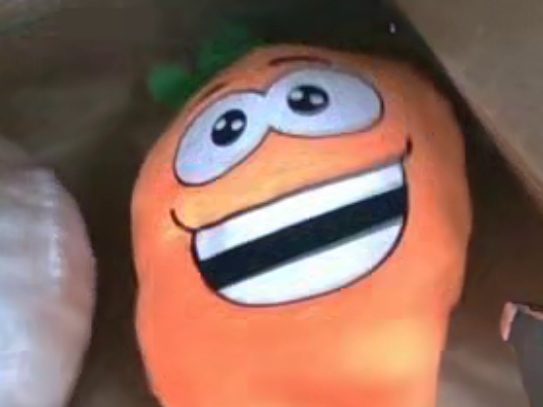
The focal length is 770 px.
depth of the spot at pixel (281, 369): 149 mm
depth of the spot at pixel (279, 357): 150 mm
depth at the spot at pixel (253, 250): 161 mm
camera range to the spot at pixel (154, 304): 167 mm
dist the spot at pixel (281, 369) to the spot at pixel (253, 250): 26 mm
